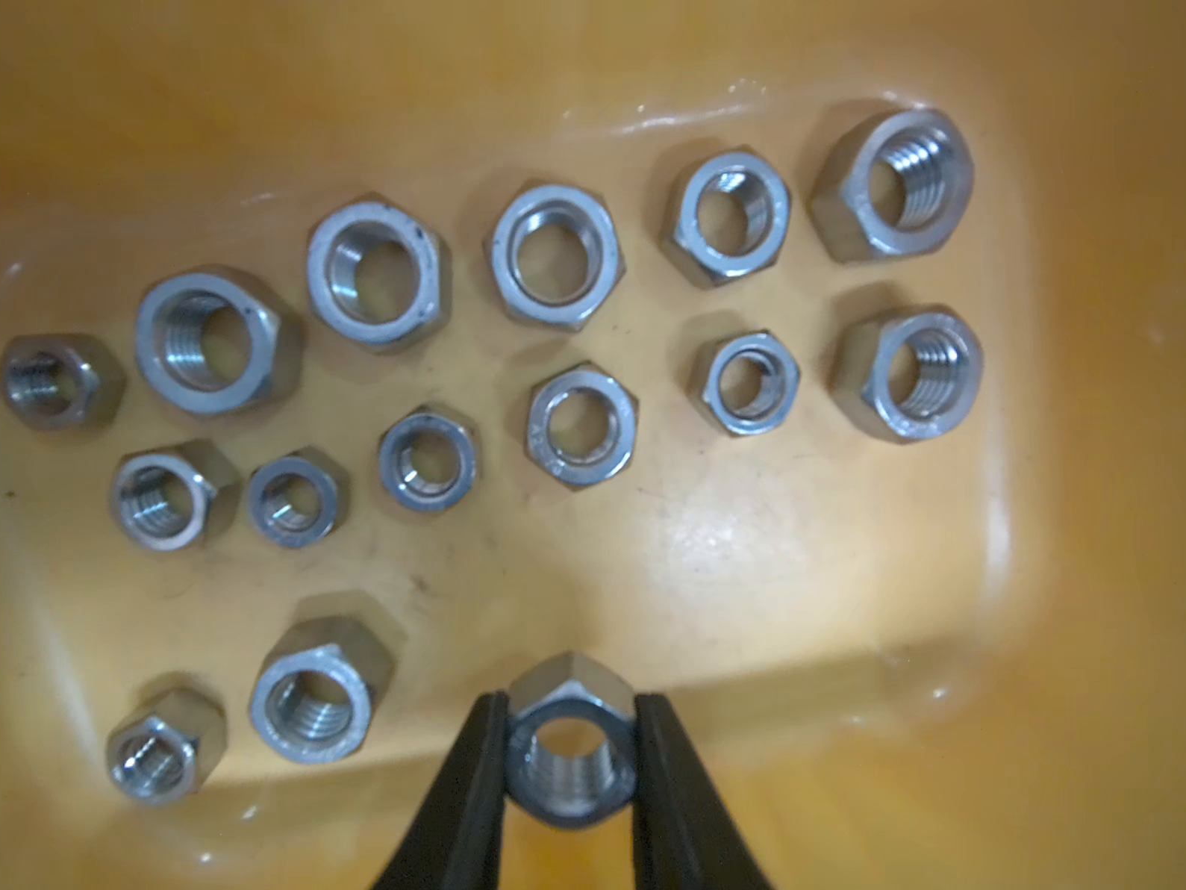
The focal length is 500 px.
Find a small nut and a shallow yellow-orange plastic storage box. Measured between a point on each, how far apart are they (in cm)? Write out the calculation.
Small nut: pixel (168, 744), depth ≈ 10.6 cm
Shallow yellow-orange plastic storage box: pixel (974, 642), depth ≈ 11.8 cm
Gap across the image ≈ 18.0 cm
Depth gap = 11.8 - 10.6 = 1.2 cm
Total distance = √(gap across the image² + depth gap²) = √(18.0² + 1.2²) = 18.0 cm
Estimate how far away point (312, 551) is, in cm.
10.5
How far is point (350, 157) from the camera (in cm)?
9.2
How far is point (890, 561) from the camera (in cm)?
11.3
